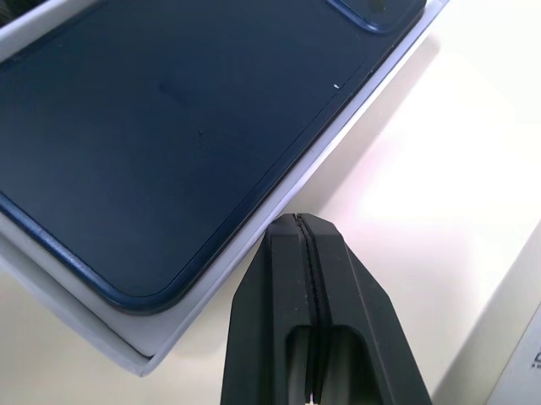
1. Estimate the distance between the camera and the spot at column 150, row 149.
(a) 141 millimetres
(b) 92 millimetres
(b)
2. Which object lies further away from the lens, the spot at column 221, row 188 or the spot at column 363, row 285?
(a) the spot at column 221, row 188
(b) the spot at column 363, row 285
(a)
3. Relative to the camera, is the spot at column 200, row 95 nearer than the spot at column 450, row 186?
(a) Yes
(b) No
(a)
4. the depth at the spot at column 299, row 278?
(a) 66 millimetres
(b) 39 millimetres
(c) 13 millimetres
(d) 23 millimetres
(a)
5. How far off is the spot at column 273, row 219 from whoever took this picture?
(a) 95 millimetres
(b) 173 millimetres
(a)
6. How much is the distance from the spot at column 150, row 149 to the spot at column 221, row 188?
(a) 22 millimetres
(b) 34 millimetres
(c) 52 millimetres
(a)
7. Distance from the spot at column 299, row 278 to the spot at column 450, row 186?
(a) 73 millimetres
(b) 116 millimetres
(b)
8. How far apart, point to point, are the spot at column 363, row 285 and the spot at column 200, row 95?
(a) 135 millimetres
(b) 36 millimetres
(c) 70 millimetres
(c)
